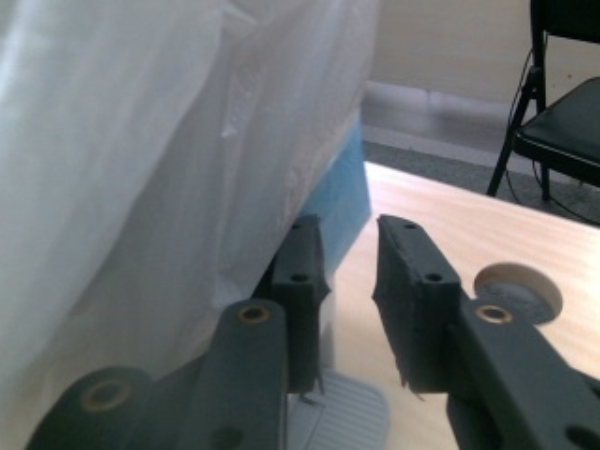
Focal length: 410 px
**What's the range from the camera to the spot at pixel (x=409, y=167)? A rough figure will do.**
1.50 m.

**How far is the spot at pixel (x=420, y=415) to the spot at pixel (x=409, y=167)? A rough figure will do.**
1.39 m.

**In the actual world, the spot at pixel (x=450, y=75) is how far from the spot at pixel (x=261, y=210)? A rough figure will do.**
1.45 m.

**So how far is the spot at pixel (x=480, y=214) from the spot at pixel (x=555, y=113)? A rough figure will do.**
0.73 m.

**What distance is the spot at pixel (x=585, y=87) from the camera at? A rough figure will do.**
0.92 m.

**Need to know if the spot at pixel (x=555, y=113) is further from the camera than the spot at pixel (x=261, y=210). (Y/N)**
Y.

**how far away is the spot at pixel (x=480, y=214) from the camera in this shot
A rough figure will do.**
0.30 m.

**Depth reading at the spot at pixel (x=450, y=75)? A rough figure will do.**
1.35 m.

